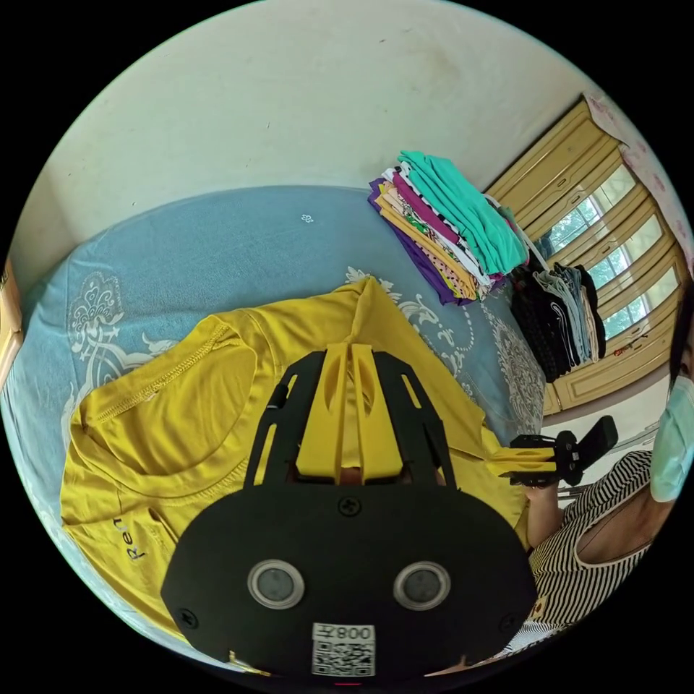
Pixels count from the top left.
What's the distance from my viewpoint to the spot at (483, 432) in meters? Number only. 0.372
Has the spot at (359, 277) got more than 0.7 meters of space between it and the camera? no
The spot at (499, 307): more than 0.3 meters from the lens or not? yes
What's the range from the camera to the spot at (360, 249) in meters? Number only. 0.422
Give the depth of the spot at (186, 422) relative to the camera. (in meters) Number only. 0.181
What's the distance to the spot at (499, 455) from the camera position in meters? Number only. 0.360
